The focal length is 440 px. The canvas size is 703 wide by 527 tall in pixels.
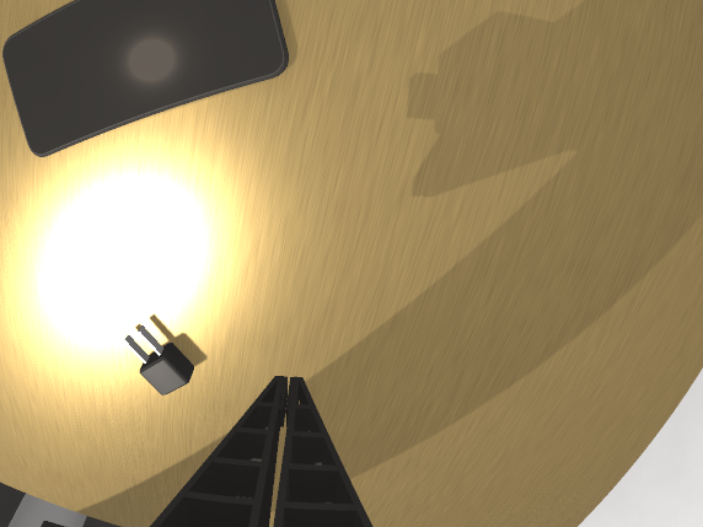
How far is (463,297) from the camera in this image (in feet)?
0.776

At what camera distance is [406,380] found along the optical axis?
0.259 meters

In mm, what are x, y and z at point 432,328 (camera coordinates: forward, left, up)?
(244, -45, -36)

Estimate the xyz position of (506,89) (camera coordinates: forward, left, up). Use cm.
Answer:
(19.0, -7.4, 8.2)

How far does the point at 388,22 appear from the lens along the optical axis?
0.575ft

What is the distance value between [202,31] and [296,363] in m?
0.182

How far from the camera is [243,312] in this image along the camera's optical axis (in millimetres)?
233

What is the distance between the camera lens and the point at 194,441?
0.277 metres

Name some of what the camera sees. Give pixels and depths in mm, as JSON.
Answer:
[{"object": "charger", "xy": [161, 364], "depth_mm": 226}, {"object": "phone", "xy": [143, 50], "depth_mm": 165}]

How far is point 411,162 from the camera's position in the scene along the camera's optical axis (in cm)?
20.4

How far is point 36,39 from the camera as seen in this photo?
0.155 meters

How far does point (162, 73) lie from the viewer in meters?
0.170

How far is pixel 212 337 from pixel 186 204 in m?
0.079

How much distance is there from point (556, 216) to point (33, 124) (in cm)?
27.5

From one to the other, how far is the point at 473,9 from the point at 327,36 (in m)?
0.068
